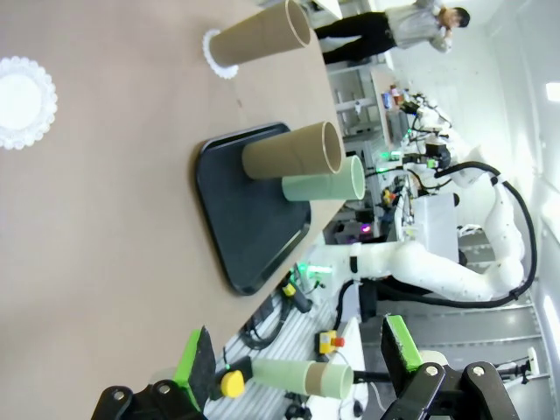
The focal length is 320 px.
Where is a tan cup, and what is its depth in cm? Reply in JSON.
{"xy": [293, 153], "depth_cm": 49.2}
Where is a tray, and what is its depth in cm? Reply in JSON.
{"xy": [255, 237], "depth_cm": 57.2}
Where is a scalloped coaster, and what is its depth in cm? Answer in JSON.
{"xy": [227, 72], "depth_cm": 53.0}
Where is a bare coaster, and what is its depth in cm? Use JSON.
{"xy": [22, 100], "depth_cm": 22.8}
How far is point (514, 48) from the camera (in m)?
2.956
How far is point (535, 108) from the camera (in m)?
2.862
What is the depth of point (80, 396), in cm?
25.5
